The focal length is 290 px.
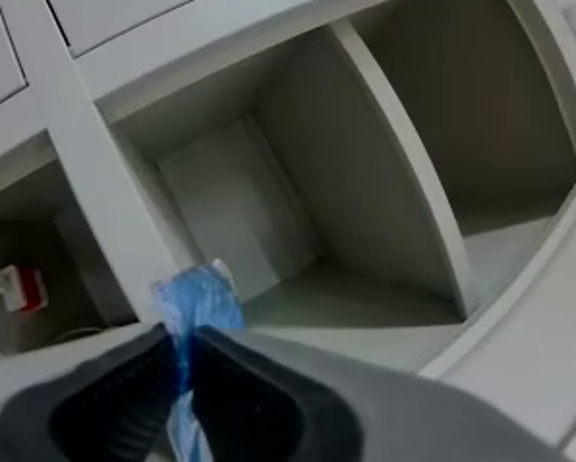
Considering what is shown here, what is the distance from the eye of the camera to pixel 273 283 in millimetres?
604

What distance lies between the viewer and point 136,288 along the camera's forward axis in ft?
0.445

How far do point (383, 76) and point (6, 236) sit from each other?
1.627 feet

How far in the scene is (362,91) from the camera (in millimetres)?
243

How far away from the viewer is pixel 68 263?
44.7 centimetres

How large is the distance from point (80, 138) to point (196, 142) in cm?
43.0

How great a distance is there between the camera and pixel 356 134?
294mm

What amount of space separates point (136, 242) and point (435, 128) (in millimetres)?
476

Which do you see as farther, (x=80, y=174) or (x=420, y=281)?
(x=420, y=281)

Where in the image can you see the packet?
(196, 304)

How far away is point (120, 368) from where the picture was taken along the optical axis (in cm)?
6.8

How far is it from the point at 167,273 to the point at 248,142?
18.36 inches

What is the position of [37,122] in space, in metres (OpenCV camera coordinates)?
(-0.129, -0.056, 0.108)

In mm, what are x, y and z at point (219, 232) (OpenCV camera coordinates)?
(-129, 5, 555)

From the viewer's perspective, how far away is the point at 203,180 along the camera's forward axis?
53.6cm

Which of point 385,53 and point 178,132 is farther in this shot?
point 385,53

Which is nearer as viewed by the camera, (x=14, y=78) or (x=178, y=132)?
(x=14, y=78)

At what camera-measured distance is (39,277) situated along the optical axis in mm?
300
